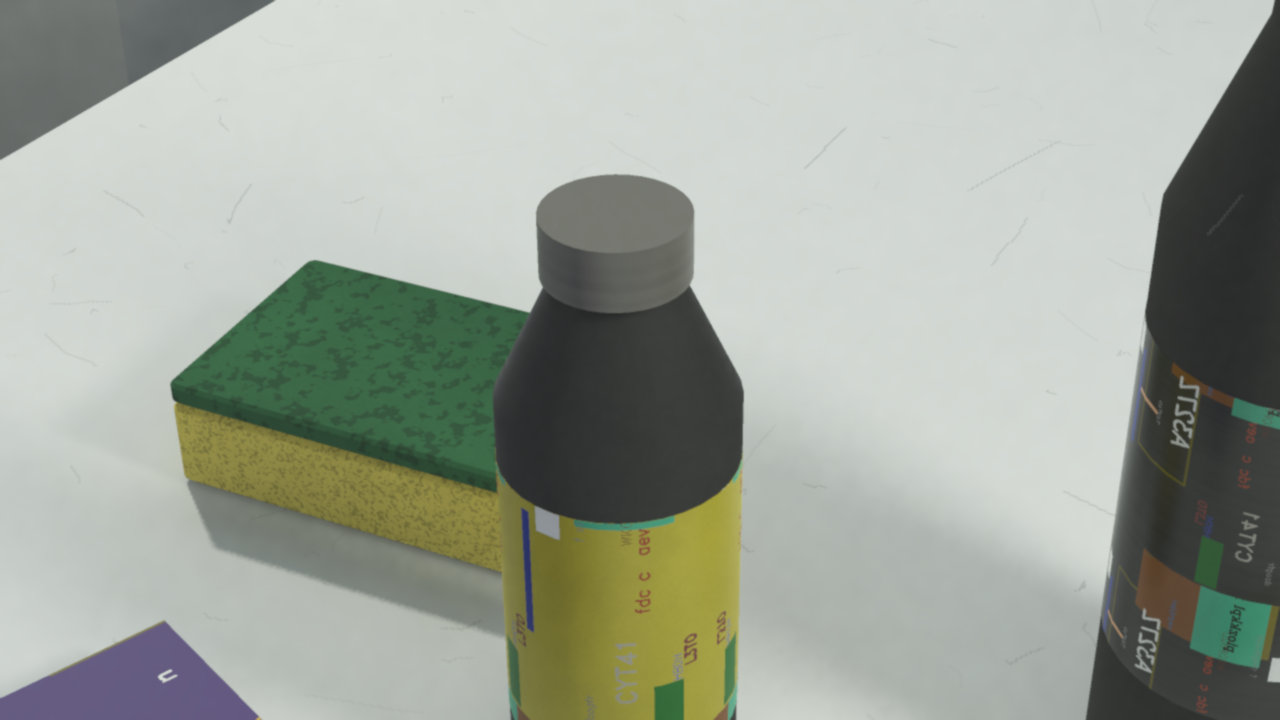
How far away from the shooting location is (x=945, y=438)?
1.875 feet

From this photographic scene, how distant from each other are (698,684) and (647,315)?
8.7 cm

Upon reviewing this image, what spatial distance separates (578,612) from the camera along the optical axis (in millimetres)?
425

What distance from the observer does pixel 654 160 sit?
0.703 metres

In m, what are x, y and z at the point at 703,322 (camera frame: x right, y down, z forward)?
(0.012, -0.007, 0.413)

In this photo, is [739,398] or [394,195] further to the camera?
[394,195]

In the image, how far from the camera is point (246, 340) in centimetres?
55.7

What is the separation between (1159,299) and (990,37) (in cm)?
40.0

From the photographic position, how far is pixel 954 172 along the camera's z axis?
0.695m

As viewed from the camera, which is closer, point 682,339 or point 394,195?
point 682,339

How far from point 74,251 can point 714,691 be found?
0.302 meters

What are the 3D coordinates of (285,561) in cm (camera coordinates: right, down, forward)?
(-8.8, 5.0, 53.0)

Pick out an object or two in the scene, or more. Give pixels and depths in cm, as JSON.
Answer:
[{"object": "sponge", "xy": [357, 408], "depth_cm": 53.0}]

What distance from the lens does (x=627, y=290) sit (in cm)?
39.4

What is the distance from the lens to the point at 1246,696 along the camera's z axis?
418 millimetres

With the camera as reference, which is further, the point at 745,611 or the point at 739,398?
the point at 745,611

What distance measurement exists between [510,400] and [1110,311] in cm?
26.7

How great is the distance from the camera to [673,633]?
1.410 feet
